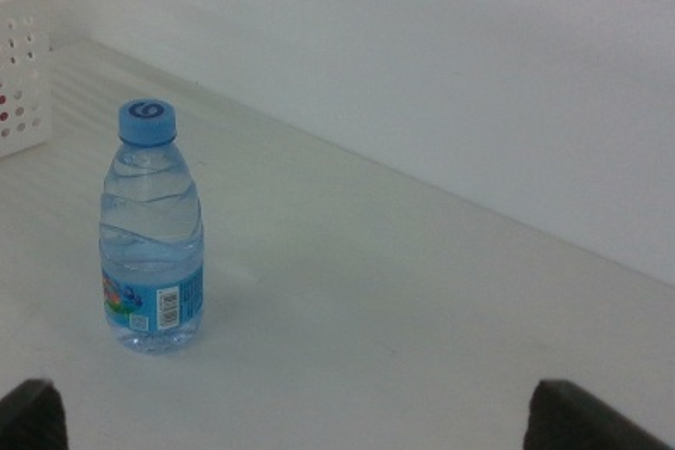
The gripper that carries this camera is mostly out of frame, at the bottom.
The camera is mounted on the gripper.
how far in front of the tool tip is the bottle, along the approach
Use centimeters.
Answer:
About 31.5 centimetres.
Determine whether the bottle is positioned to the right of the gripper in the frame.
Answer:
Nope.
